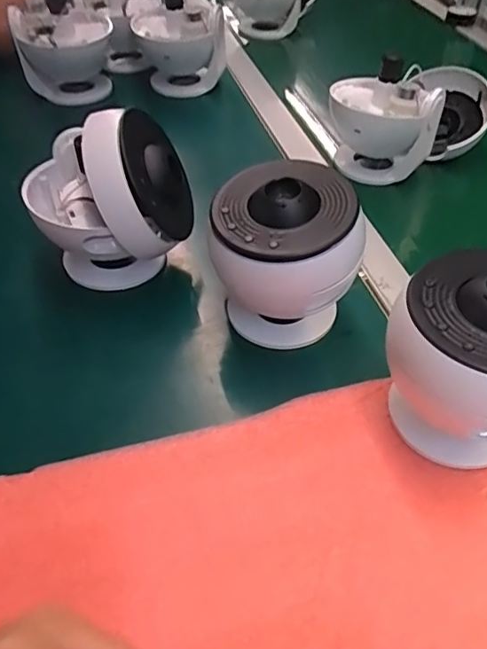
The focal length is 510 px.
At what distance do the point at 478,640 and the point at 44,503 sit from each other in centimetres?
26.5

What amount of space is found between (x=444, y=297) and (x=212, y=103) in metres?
0.554

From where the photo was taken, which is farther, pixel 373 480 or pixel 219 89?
pixel 219 89

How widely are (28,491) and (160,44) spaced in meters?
0.598

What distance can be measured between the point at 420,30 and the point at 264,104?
0.347m

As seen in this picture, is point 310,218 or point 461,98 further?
point 461,98

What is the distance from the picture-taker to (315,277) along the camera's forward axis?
34.8 cm

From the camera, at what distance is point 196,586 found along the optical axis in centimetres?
27.8

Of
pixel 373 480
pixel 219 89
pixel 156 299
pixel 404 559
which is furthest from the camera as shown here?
pixel 219 89

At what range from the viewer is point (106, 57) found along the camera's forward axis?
0.716m

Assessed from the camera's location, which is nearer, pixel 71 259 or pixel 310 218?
pixel 310 218

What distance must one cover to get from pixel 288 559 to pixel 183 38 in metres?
0.642

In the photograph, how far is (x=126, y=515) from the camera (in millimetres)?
312

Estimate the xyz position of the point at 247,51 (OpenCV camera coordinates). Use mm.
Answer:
(10, -452, 907)

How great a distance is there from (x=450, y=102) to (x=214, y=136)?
302 millimetres

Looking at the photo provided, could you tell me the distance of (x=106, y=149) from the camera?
0.448 metres

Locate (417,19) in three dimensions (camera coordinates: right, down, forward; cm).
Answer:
(34.2, -59.2, 104.6)

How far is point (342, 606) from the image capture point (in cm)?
26.5

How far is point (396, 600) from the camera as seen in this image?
26.7 cm

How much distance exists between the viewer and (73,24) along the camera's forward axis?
2.223ft

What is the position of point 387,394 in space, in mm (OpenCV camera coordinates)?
(106, 52, 368)

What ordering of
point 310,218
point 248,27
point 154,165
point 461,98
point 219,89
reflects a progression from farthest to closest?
point 248,27 → point 219,89 → point 461,98 → point 154,165 → point 310,218

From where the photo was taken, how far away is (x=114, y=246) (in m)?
0.429
